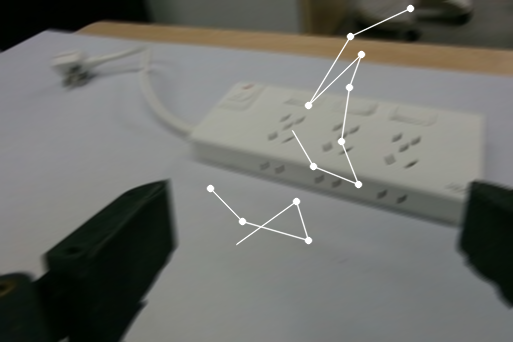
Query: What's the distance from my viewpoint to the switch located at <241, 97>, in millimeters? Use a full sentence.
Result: Relative to the camera, the switch located at <241, 97> sits at a depth of 277 mm.
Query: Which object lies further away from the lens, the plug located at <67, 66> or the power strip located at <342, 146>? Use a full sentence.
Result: Between the power strip located at <342, 146> and the plug located at <67, 66>, the one that lies farther from the camera is the plug.
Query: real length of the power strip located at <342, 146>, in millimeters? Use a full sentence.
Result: At full length, the power strip located at <342, 146> measures close to 209 mm.
